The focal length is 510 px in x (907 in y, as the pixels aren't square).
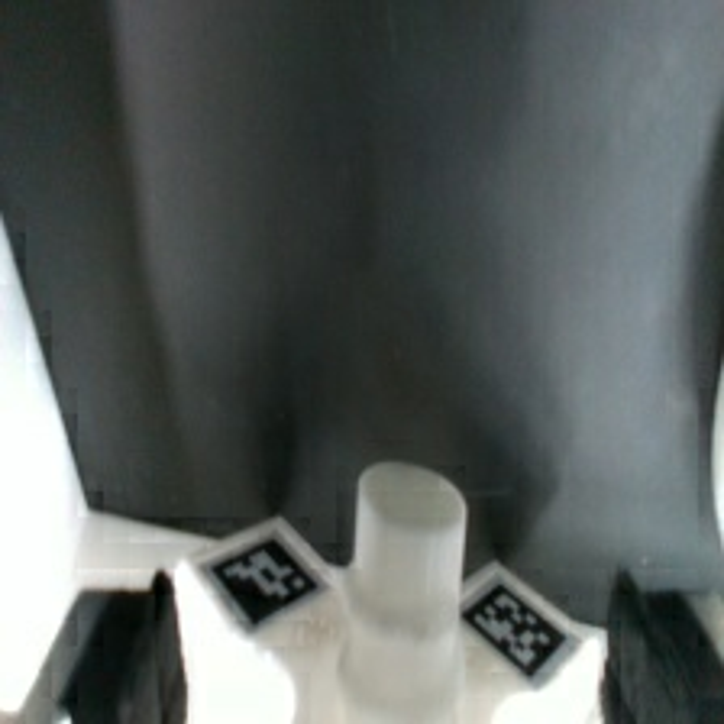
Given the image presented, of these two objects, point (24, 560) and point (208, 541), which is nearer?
point (24, 560)

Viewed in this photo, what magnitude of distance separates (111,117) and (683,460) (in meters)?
0.14

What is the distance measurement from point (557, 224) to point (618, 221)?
1.2 cm

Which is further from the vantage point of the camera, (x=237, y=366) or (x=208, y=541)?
(x=208, y=541)

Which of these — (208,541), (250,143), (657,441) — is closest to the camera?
(250,143)

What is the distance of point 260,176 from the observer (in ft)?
0.34

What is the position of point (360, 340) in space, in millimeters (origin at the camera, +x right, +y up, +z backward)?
(-2, 2, -122)

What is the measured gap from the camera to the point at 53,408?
141mm

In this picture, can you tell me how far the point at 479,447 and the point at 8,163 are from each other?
0.379ft

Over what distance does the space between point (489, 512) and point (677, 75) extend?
81 mm

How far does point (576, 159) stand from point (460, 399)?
0.04 meters

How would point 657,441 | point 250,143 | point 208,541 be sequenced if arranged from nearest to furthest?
1. point 250,143
2. point 657,441
3. point 208,541

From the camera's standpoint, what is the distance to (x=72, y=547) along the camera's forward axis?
0.16m

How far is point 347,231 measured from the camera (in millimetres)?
108

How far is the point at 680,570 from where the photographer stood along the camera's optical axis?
0.496ft

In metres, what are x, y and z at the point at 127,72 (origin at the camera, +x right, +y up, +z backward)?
(-0.045, 0.030, -0.097)

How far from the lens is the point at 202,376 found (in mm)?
133

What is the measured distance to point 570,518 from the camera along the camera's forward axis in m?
0.14

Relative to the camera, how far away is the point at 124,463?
153mm

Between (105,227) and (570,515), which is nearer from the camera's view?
(105,227)

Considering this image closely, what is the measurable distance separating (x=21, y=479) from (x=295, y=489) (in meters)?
0.07

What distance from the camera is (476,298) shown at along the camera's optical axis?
114 millimetres

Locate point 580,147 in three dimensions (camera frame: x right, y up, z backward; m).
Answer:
(0.040, 0.022, -0.095)
